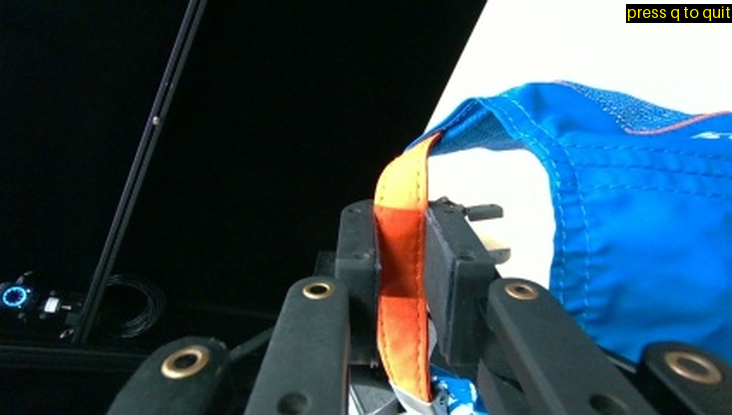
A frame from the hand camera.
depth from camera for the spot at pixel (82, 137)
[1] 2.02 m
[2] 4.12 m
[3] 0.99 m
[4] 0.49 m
3
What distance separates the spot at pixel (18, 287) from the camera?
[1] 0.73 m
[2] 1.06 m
2
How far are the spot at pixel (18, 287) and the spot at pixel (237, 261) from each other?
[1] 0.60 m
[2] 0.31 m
1
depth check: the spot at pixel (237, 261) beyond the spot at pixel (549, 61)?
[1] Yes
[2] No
1
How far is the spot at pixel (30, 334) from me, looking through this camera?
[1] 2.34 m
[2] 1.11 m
2
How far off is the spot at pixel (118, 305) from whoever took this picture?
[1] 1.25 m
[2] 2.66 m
1
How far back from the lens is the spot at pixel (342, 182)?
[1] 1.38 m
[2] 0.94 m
1
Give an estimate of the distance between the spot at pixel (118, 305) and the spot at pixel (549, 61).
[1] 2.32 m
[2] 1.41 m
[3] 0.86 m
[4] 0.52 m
2
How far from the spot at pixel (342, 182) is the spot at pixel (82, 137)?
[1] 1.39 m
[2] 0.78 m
2
